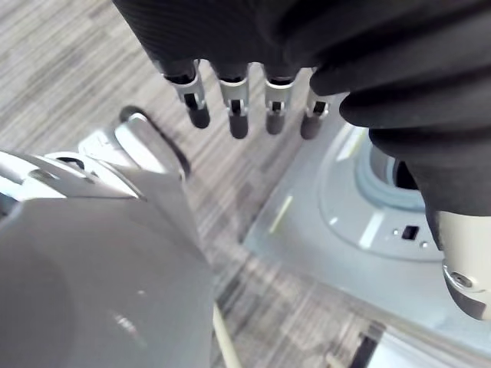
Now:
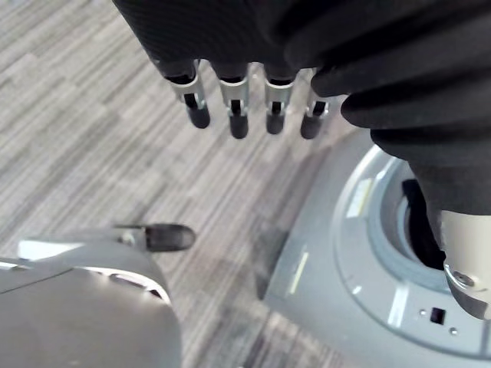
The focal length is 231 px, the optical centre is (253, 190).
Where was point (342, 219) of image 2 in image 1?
[332, 162]
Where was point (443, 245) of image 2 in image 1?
on the gripper
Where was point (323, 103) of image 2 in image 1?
on the gripper
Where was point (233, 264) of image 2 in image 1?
[217, 206]
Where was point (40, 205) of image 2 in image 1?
[18, 115]
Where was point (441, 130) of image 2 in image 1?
on the gripper
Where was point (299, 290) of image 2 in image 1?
[278, 229]
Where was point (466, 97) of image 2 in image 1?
on the gripper
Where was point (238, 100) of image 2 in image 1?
on the gripper
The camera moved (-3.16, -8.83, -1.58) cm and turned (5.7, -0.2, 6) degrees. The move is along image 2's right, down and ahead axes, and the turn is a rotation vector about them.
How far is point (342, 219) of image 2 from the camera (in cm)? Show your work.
Match in image 1: (332, 162)
Lens distortion: small
Corrected for the turn = (332, 162) rotated by (-5.7, 0.2, -6) degrees = (330, 177)
Shift in y = 177 - 219 = -42 px
Pixels from centre = 177 - 190 = -13 px
Depth = (focal length * move down - pixels from centre * move ahead) / shift = (231 * (-8.83) - (-13) * (-1.58)) / (-42) = (-2039.73 - 20.54) / (-42) = -2060.27 / (-42) = 49.1 cm
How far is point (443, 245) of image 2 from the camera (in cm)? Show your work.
Match in image 1: it moves with the camera, so can't triangulate
Depth: about 10.4 cm
